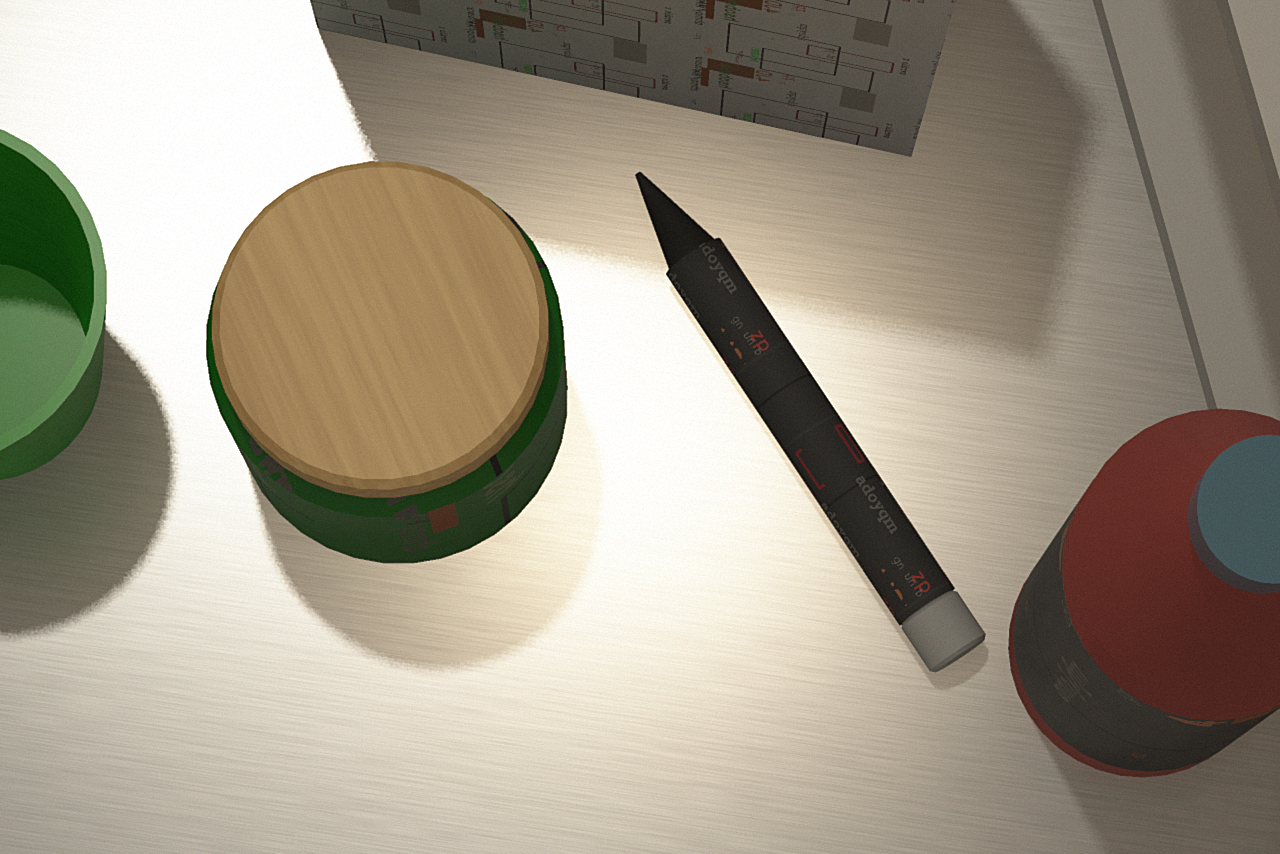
Compared with point (1235, 690), is point (55, 270) farther from the camera? -> Yes.
Say the depth of point (553, 341). (Unit: millimetres) Number only. -> 910
Distance of the jar near (390, 361) from the lens in millimetres? Number only. -> 891
How far back from the lens is point (1060, 830) in millimetres? Number only. -> 966
Is the camera more than 500 mm away from the marker near (813, 436)? -> Yes.
I'm checking: point (531, 405) further than 1400 mm from the camera? -> No.
How far back from the lens is point (1228, 311) in millimetres? Number only. -> 980
